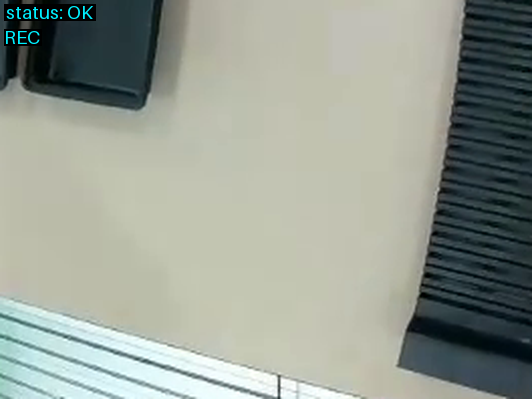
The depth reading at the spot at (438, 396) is 558 mm.
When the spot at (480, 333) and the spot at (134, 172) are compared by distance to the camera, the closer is the spot at (480, 333).
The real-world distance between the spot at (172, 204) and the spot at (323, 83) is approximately 175 mm.
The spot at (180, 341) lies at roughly 649 mm from the camera.
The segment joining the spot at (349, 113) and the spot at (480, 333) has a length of 196 mm.
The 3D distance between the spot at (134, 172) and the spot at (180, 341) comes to 161 mm.
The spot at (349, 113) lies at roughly 569 mm from the camera.
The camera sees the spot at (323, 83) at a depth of 575 mm.
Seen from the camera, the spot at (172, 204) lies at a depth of 639 mm.
